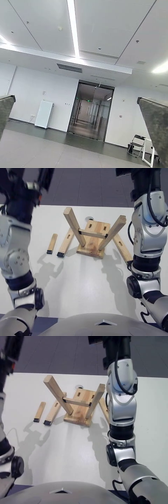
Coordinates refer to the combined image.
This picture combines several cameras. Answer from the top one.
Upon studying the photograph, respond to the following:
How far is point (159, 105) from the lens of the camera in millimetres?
73

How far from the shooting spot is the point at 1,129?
7.4 cm

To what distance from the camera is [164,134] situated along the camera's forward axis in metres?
0.07

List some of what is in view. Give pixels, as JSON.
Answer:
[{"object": "air vent", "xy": [68, 68]}]

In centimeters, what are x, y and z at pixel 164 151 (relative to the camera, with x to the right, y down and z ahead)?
(4.2, 3.5, 6.7)

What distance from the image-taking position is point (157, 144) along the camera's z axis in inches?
2.84

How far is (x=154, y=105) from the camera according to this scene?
77 millimetres

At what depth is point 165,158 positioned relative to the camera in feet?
0.21

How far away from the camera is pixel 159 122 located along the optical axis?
0.235ft

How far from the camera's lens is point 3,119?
7.7 centimetres
